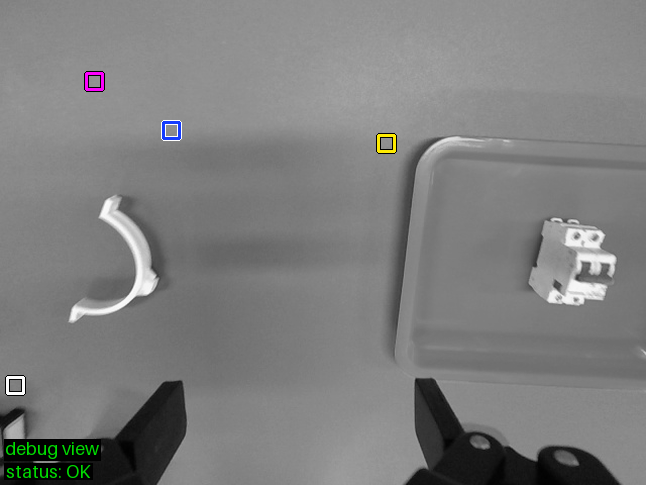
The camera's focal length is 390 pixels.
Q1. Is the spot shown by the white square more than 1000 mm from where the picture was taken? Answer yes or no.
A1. No

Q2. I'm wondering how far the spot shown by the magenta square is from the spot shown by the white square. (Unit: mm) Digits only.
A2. 387

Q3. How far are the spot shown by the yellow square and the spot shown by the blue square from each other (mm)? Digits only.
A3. 212

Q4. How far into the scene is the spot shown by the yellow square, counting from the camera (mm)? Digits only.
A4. 383

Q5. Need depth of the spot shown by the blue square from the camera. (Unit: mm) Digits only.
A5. 384

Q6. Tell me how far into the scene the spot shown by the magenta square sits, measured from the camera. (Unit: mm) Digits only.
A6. 371

